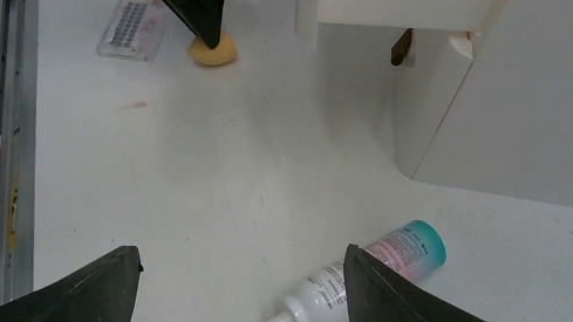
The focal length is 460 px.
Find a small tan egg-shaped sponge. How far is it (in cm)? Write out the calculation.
Position in the image: (222, 54)
Endpoints: (189, 54), (234, 46)
Size in pixels = √((234 - 189)² + (54 - 46)²) = 46 px
Physical size ≈ 5.1 cm
Depth = focal length × physical size / size in pixels = 460 × 5.1 / 46 = 51.0 cm
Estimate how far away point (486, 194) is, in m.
0.445
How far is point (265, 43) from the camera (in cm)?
54.6
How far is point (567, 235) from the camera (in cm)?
42.4
